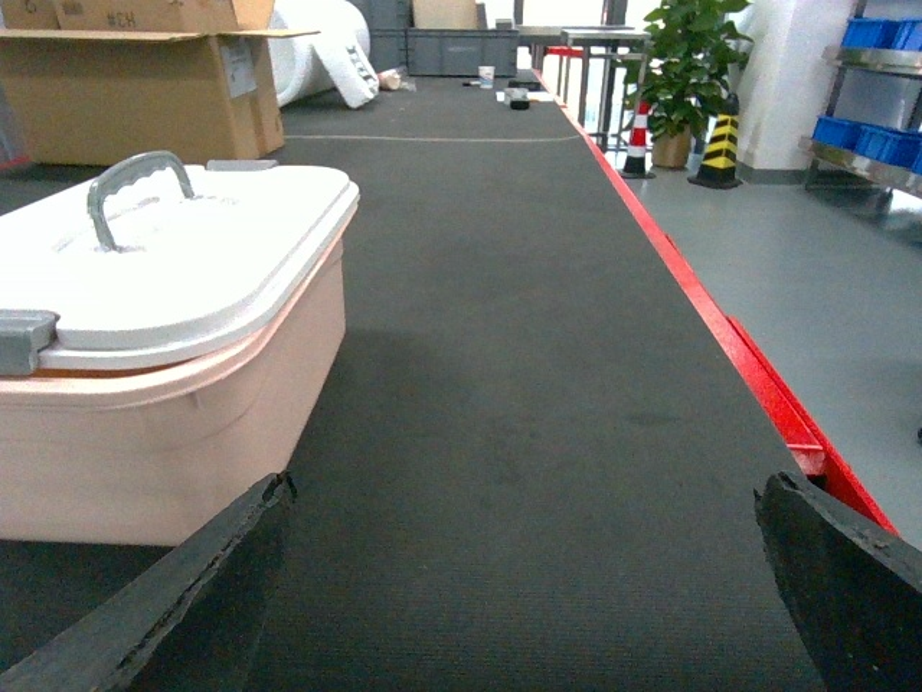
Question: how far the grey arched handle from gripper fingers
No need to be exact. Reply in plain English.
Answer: The grey arched handle sits 40 centimetres from the gripper's fingertips.

